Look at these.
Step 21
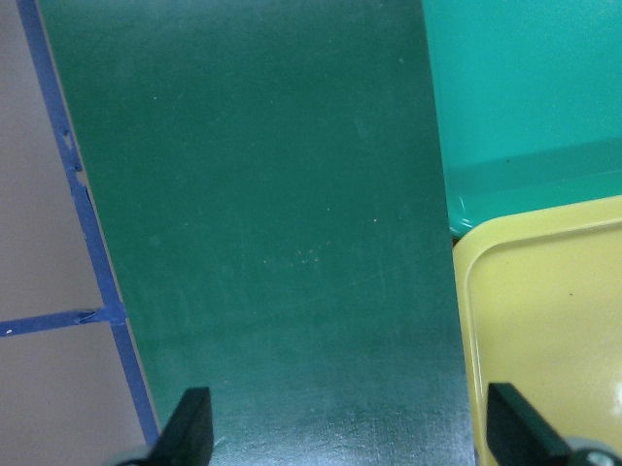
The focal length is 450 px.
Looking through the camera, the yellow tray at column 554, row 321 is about 28.5 cm away.
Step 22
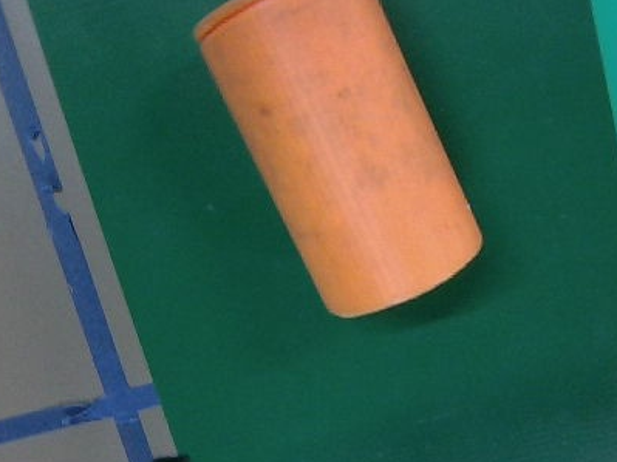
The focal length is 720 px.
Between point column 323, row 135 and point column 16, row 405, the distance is 20.2 cm.
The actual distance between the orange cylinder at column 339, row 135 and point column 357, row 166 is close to 0.9 cm.
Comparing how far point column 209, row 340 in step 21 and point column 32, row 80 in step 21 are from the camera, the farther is point column 32, row 80 in step 21.
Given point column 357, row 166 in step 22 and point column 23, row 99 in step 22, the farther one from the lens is point column 23, row 99 in step 22.
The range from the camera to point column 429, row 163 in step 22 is 17.7 cm.
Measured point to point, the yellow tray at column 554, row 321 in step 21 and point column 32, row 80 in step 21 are 34.0 cm apart.
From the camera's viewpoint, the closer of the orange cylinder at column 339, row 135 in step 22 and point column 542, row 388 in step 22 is the orange cylinder at column 339, row 135 in step 22.
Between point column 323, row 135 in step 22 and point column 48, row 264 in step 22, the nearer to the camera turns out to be point column 323, row 135 in step 22.
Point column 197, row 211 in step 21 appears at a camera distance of 19.6 cm.
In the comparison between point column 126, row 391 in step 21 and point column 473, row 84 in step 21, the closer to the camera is point column 473, row 84 in step 21.
